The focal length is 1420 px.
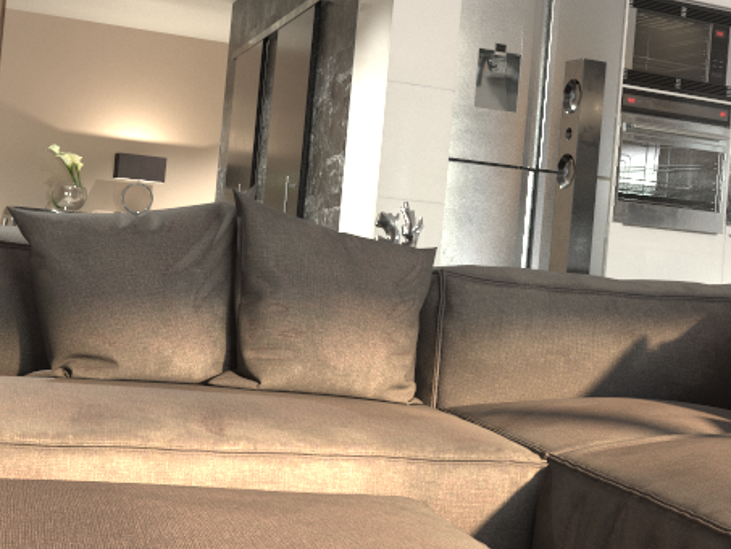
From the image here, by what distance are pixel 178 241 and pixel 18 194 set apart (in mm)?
9764

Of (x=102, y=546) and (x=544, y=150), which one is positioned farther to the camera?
(x=544, y=150)

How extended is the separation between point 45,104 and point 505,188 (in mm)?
6766

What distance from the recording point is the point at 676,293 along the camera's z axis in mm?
3246

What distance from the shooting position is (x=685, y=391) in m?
3.15

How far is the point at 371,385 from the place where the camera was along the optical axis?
278cm

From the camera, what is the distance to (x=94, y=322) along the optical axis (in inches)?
106

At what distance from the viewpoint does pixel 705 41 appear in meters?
6.87

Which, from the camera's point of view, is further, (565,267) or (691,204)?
(691,204)

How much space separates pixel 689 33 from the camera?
22.4ft

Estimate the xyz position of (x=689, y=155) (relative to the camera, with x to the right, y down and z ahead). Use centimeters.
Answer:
(160, -58, 686)

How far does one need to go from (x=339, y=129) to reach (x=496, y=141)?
90cm

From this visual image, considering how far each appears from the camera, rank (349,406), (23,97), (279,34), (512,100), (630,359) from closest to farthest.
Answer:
(349,406), (630,359), (512,100), (279,34), (23,97)

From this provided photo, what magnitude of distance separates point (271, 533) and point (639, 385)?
194cm

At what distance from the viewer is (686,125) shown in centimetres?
683

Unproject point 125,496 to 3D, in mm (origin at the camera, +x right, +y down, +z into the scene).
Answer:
(-230, 214, 1419)

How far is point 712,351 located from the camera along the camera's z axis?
317 cm

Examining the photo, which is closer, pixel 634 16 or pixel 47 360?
pixel 47 360

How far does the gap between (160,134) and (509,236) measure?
673 cm

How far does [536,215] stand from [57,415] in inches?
175

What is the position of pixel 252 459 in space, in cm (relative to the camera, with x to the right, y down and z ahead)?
(-17, 29, 225)

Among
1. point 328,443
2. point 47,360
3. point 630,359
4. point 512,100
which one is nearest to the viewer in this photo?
point 328,443

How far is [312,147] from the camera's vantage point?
7547 mm
